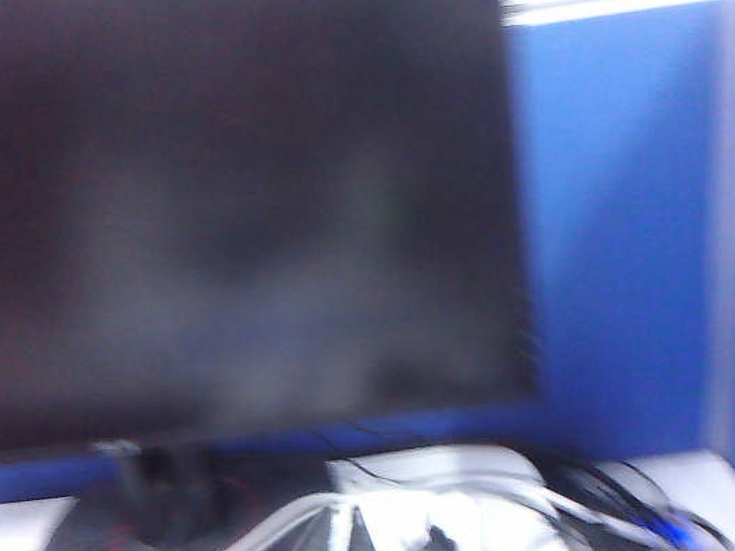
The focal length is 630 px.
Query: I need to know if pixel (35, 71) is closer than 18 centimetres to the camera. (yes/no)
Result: No
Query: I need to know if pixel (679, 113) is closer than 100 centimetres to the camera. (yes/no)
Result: Yes
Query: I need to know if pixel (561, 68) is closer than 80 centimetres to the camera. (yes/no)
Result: Yes
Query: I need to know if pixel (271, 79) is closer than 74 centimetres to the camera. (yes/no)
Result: Yes
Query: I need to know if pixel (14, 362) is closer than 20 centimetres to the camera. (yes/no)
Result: No
